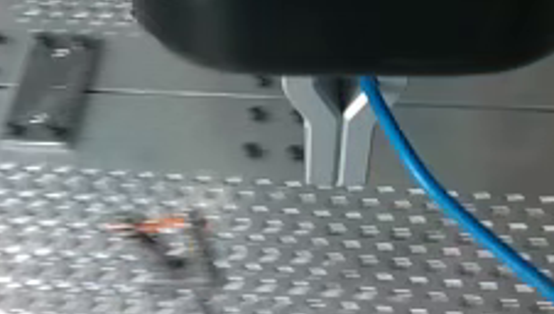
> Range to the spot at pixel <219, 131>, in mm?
516 millimeters
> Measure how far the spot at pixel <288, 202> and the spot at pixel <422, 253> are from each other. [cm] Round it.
9 centimeters
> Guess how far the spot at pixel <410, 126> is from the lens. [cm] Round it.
50 centimeters
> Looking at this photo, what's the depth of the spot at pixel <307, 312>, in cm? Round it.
44 centimeters
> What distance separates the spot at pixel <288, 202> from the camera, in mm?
482 millimeters
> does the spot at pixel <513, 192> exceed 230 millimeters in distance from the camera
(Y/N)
Y
